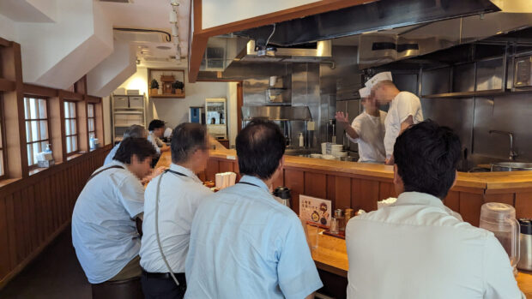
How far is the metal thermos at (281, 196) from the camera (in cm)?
239.1
